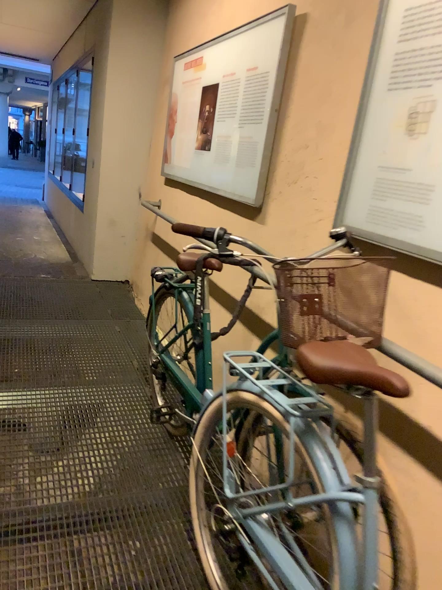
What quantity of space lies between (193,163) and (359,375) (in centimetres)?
258

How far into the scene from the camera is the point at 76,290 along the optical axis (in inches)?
169

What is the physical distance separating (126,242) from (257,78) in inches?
101

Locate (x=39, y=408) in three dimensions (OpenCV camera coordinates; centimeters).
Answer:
(-89, 58, 239)

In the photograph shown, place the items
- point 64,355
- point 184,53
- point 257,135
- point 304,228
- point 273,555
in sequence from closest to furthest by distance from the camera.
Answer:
point 273,555
point 304,228
point 257,135
point 64,355
point 184,53

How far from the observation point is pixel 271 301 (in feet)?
7.54

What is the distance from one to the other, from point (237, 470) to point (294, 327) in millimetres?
514

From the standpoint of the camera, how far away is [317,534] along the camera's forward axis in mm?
1783

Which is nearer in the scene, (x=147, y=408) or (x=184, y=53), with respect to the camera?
(x=147, y=408)

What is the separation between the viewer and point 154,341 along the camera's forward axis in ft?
7.50

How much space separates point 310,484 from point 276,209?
52.7 inches

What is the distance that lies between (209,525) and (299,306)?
694 mm

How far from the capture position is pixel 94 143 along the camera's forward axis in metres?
4.68

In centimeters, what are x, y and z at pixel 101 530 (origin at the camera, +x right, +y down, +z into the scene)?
(-42, 85, 171)

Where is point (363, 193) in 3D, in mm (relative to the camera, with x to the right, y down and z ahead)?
(485, -320, 1647)

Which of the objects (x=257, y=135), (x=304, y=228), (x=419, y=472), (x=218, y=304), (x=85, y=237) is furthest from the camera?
(x=85, y=237)

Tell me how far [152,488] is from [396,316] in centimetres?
117

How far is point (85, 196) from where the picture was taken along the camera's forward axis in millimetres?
4848

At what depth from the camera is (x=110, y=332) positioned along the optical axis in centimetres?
350

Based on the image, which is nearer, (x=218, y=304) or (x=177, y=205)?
(x=218, y=304)

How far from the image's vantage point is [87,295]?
13.9ft

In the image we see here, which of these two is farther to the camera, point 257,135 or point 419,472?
point 257,135

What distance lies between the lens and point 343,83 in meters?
1.84
